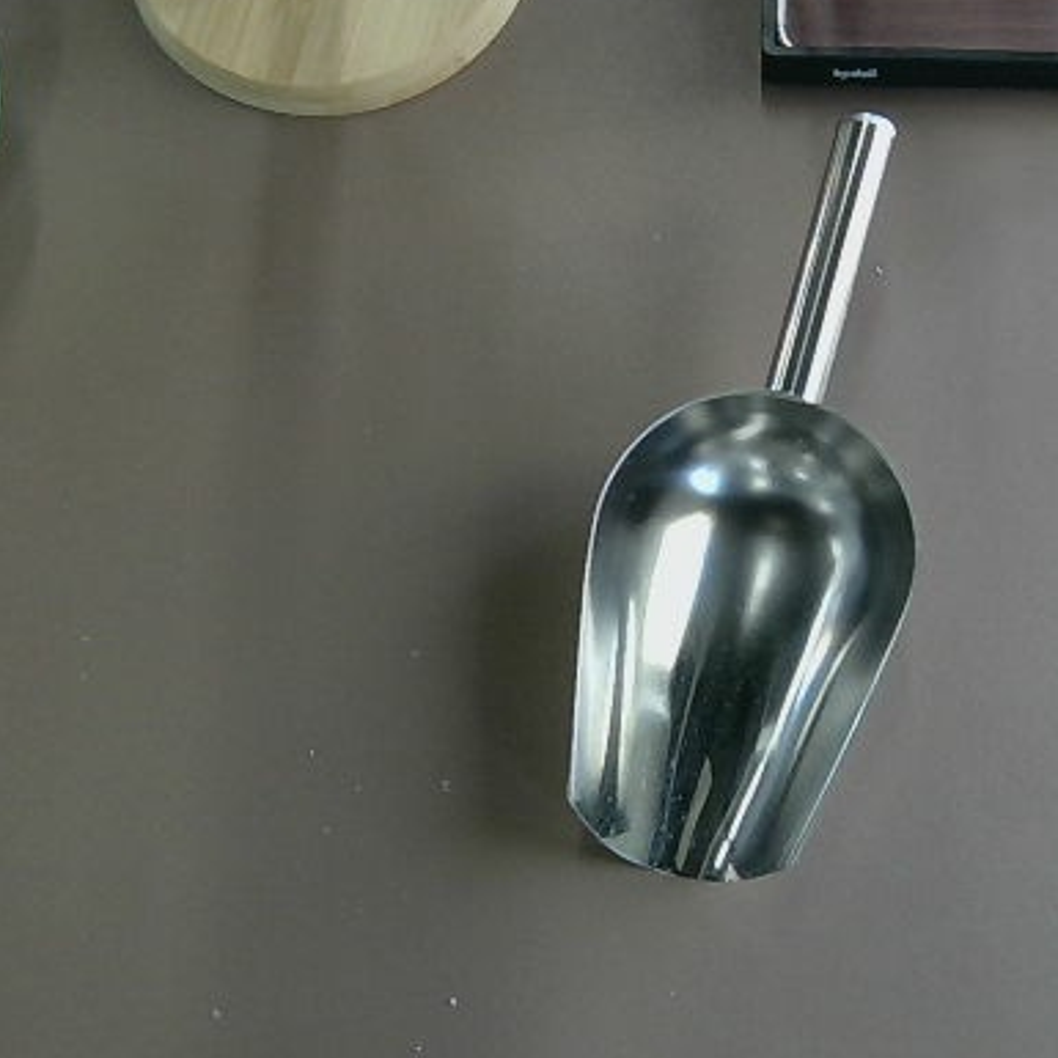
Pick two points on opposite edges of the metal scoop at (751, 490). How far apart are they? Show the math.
Actual span ≈ 8.8 cm
Endpoints: (613, 469), (909, 516)
Apparent span = √((909 − 613)² + (516 − 469)²) = 300 px
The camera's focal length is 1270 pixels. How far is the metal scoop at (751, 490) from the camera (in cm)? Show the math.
Depth = focal length × actual span ÷ apparent span = 1270 × 8.8 ÷ 300 = 37.3 cm
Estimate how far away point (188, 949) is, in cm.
38.1
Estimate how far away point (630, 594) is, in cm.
38.1
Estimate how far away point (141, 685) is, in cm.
40.2
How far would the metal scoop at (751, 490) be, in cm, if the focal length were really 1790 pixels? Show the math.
Depth = focal length × actual span ÷ apparent span = 1790 × 8.8 ÷ 300 = 52.5 cm
